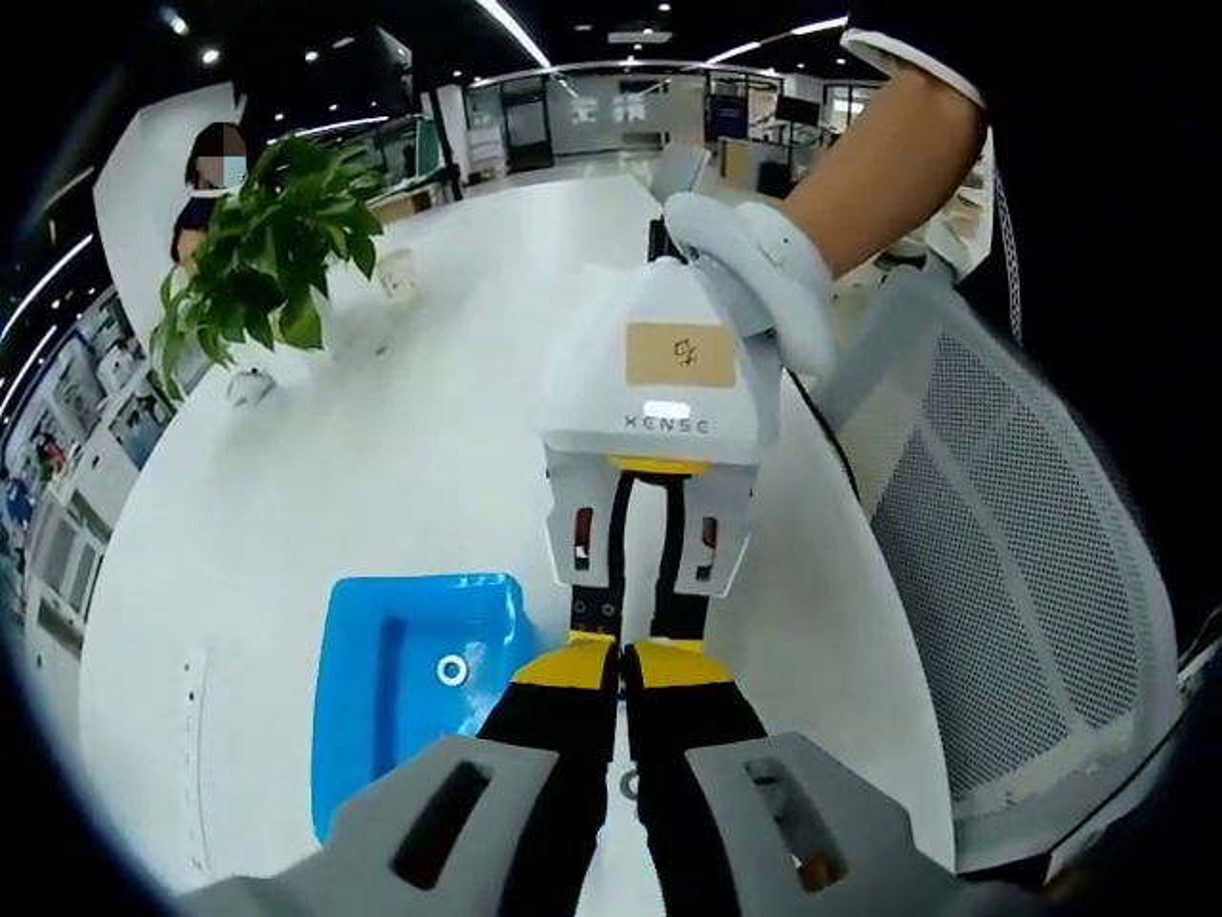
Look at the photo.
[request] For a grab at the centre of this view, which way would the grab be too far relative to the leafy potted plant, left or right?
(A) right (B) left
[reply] (A)
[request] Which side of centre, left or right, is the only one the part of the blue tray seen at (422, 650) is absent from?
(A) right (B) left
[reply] (A)
